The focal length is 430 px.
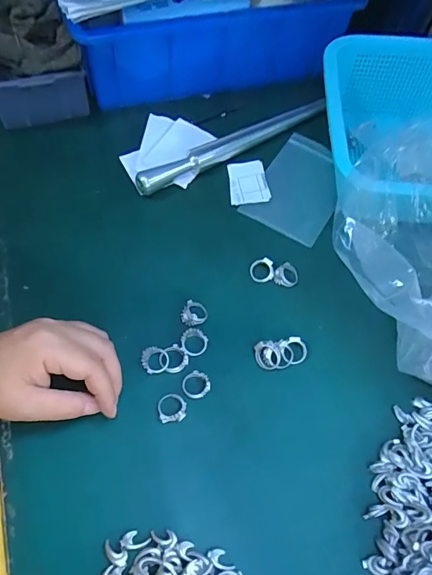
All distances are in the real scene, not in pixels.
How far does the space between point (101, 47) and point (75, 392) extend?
31.8 cm

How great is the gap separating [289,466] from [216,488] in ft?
0.191

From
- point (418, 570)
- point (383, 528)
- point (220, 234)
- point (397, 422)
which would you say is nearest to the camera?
point (418, 570)

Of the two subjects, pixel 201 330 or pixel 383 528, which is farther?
pixel 201 330

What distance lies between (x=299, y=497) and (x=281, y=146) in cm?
34.5

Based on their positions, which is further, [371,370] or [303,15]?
[303,15]

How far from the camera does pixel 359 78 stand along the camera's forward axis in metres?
0.451

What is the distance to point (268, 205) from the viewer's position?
43.7cm

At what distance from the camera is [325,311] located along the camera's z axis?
0.382 meters

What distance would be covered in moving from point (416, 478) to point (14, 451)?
294 mm

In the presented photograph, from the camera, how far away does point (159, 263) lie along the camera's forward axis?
0.403m

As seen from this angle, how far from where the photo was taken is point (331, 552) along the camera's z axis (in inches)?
11.36

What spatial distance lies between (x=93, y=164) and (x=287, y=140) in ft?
0.665

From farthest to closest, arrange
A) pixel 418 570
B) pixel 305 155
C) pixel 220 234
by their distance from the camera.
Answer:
pixel 305 155
pixel 220 234
pixel 418 570

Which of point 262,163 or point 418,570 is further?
point 262,163

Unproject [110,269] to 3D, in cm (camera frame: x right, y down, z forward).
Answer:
(-9.7, -1.5, 39.8)

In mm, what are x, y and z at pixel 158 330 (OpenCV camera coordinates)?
(-49, 38, 362)

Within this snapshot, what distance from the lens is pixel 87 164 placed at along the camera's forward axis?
0.449m

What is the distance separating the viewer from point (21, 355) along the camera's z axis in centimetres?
27.5

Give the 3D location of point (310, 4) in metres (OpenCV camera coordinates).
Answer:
(0.089, -0.267, 0.459)

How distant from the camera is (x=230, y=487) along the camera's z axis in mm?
305

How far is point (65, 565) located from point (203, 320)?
8.22 inches

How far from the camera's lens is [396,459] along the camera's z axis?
0.316 meters
